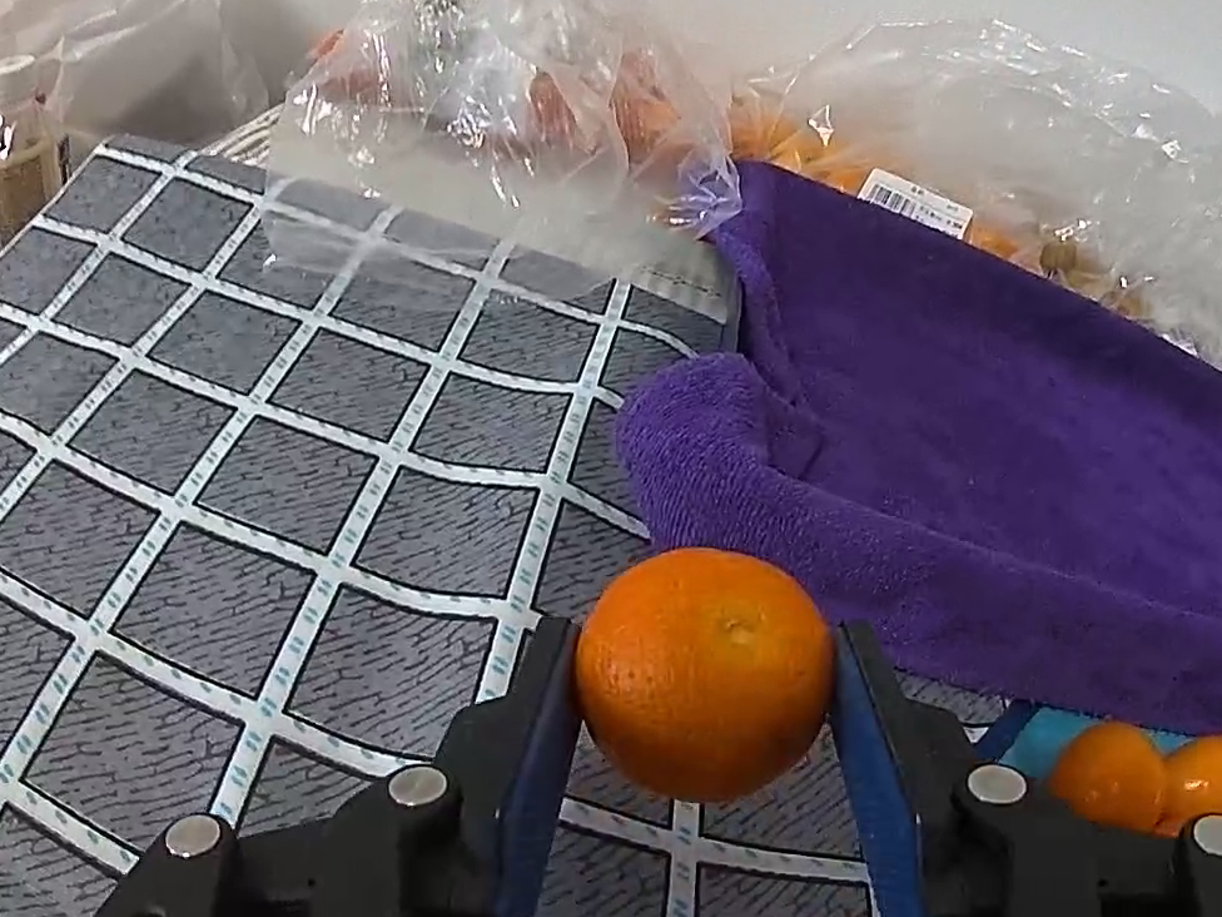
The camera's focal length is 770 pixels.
1. which is nearer, the purple towel or the orange located at [705, 657]
The orange
2. width of the orange located at [705, 657]? Give it in metres.
0.037m
